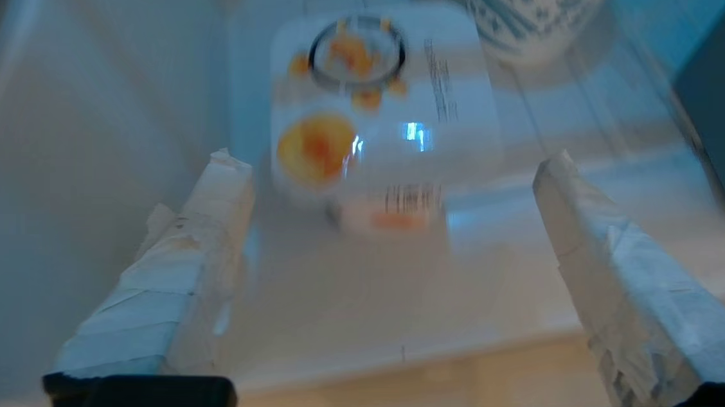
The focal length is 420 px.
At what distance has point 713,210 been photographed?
16.7 cm

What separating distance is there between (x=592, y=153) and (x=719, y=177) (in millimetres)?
44

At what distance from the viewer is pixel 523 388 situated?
18.9cm

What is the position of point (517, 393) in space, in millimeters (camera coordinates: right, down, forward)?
(70, 86, 189)

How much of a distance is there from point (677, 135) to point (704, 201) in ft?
0.100

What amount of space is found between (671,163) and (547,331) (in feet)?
0.295

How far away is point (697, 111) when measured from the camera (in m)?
0.161

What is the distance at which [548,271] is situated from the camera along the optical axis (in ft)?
0.543

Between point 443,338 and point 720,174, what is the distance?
122mm

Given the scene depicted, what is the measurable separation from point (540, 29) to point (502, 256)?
0.092m

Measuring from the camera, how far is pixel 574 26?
0.169 meters

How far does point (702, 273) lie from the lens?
0.535 ft

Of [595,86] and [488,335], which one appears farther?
[595,86]

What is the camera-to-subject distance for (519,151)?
184 millimetres

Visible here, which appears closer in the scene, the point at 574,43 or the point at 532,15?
the point at 532,15

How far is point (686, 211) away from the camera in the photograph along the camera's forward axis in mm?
168

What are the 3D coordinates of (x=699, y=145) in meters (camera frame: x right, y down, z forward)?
(0.143, -0.025, 0.176)

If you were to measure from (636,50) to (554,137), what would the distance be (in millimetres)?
58

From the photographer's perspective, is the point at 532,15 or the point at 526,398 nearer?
the point at 532,15

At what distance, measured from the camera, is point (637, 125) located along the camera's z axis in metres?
0.182

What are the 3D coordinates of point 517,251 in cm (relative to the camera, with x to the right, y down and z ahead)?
(6.2, 1.9, 16.8)
